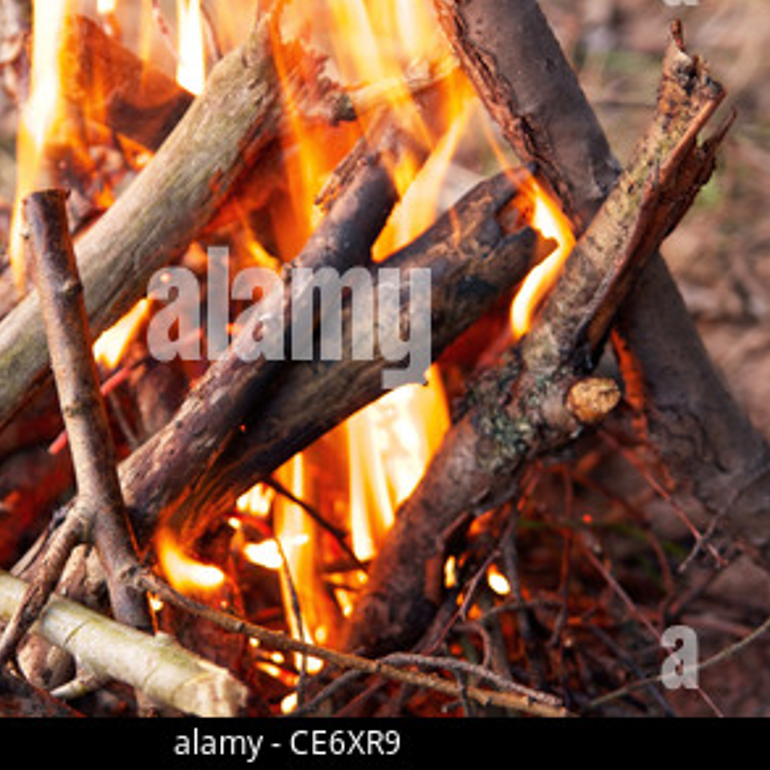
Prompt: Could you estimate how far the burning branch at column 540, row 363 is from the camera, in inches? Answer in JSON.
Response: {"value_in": 28.2}

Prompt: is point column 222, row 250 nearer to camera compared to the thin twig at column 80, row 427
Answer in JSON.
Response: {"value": false}

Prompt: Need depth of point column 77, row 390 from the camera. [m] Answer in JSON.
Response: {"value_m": 0.664}

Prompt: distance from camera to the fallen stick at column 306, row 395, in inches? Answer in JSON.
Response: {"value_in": 28.8}

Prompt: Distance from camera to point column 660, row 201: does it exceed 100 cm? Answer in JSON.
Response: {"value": false}

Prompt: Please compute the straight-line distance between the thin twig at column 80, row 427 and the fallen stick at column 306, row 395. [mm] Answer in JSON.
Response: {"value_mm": 125}

